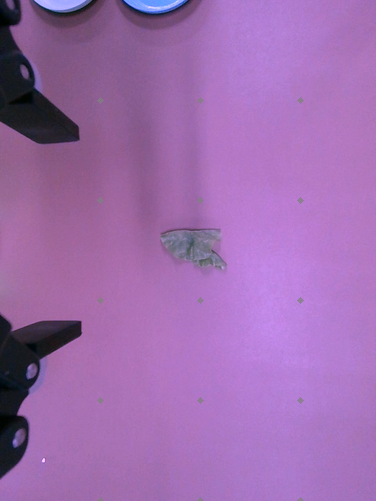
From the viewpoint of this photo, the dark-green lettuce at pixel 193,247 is 57.3 cm away.
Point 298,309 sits 55.6 cm from the camera.
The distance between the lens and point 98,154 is 62.7 cm.
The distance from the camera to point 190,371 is 59.0 cm.
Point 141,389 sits 60.7 cm from the camera.
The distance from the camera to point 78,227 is 63.3 cm.
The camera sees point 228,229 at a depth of 57.9 cm.
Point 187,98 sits 59.5 cm from the camera.
